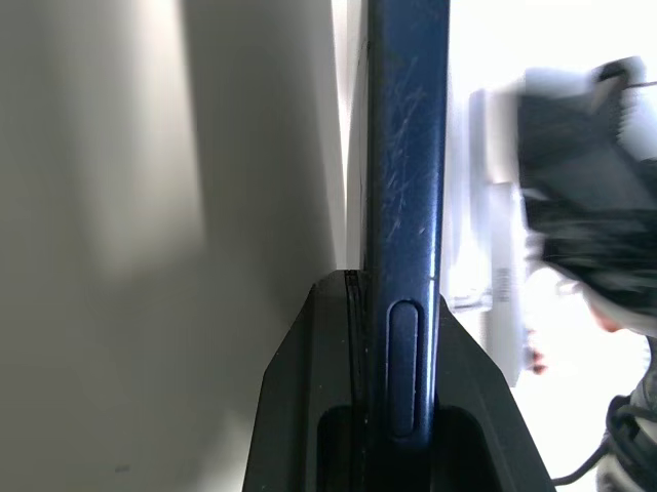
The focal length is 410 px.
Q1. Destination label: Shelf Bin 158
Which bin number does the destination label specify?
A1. The destination label specifies bin number 158.

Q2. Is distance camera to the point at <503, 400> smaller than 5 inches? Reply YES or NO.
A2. YES.

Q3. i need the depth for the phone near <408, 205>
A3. 2.2 inches.

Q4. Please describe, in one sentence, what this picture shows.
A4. A black gripper is positioned around a scratched, dark blue, phone-like object seen edge-on, with a plain grey surface on the left and a bright, blurred background on the right.

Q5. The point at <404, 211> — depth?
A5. 2.2 inches.

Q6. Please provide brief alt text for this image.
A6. Close-up of a dark blue, phone-like object at a black gripper.

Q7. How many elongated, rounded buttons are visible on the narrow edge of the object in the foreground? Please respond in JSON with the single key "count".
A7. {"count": 1}

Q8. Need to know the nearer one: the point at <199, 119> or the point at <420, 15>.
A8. The point at <420, 15>.

